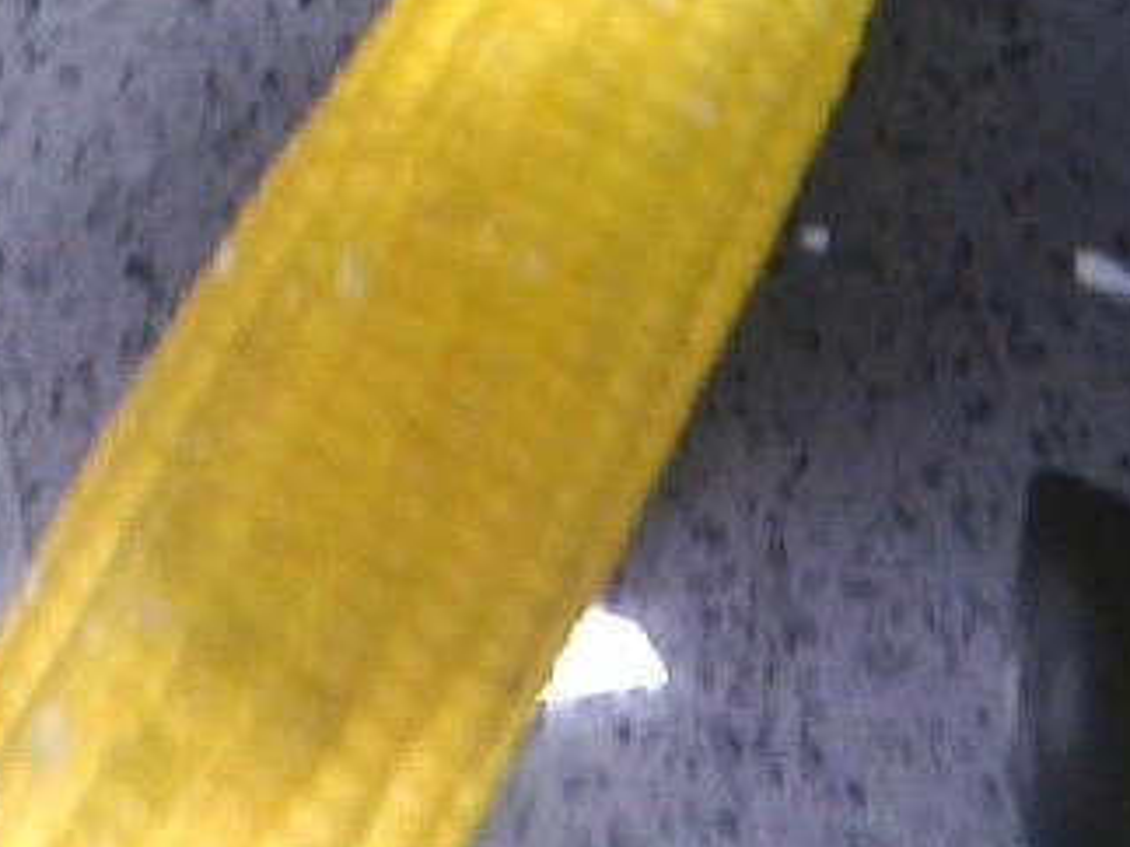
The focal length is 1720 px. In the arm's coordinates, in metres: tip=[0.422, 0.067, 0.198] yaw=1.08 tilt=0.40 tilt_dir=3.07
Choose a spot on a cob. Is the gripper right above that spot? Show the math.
Cob: at (463, 344)
Where the gripper would land: (583, 558)
Error right in the picture ≈ -0.009 m
Error up in the picture ≈ 0.019 m
Picture right, in the arm's axes = (cos(yaw), sin(yaw)) = (cos(1.08), sin(1.08)) = (0.471, 0.882)
Picture up, in the arm's axes = (-sin(yaw), cos(yaw)) = (-0.882, 0.471)
Move = error right · picture right + error up · picture up = -0.009 · (0.471, 0.882) + 0.019 · (-0.882, 0.471) = (-0.021, 0.001) m
Goal = tip + move = (0.422, 0.067) + (-0.021, 0.001) = (0.401, 0.068) m
Distance to move = √((-0.021)² + 0.001²) = 0.021 m
Lined up (within 0.02 m)? 0.021 ≥ 0.02, so no
